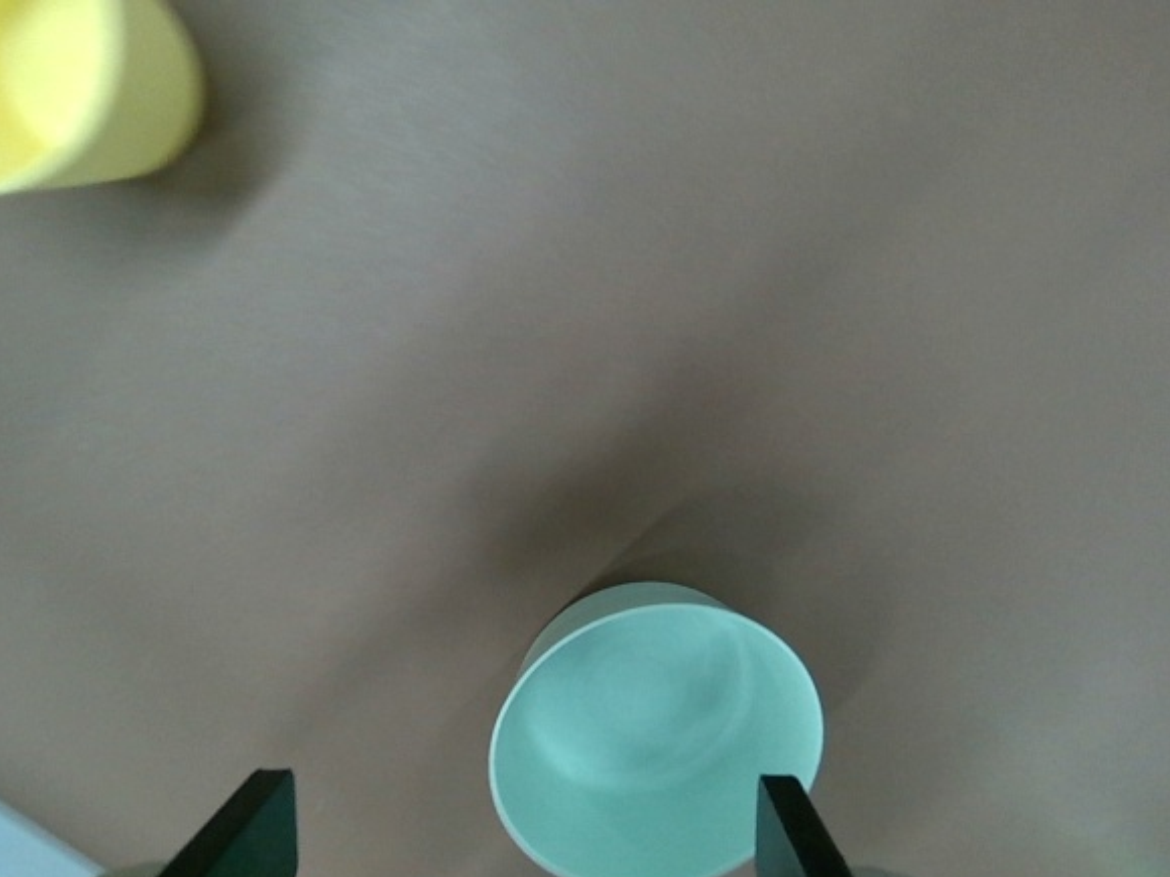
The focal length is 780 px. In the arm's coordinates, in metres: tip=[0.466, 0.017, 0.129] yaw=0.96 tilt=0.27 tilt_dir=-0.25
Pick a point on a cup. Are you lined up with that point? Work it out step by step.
Cup: at (650, 706)
Where the gripper would land: (515, 543)
Offset right in the image ≈ 0.052 m
Offset up in the image ≈ -0.078 m
Image right, in the arm's axes = (cos(yaw), sin(yaw)) = (cos(0.96), sin(0.96)) = (0.574, 0.819)
Image up, in the arm's axes = (-sin(yaw), cos(yaw)) = (-0.819, 0.574)
Move = offset right · image right + offset up · image up = 0.052 · (0.574, 0.819) + (-0.078) · (-0.819, 0.574) = (0.094, -0.002) m
New position = tip + move = (0.466, 0.017) + (0.094, -0.002) = (0.560, 0.015) m
Length of the move = √(0.094² + (-0.002)²) = 0.094 m
Lined up (within 0.02 m)? 0.094 ≥ 0.02, so no
